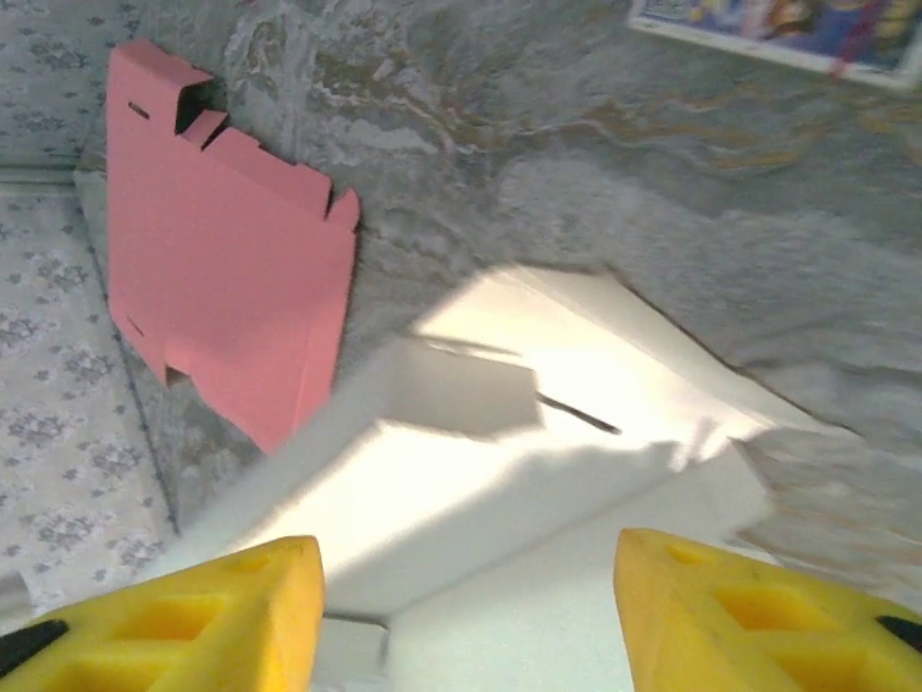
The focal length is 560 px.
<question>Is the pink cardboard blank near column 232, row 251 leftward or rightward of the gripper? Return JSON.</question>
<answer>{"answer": "left"}</answer>
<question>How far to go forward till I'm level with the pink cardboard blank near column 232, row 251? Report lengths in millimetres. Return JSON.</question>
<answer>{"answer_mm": 324}</answer>
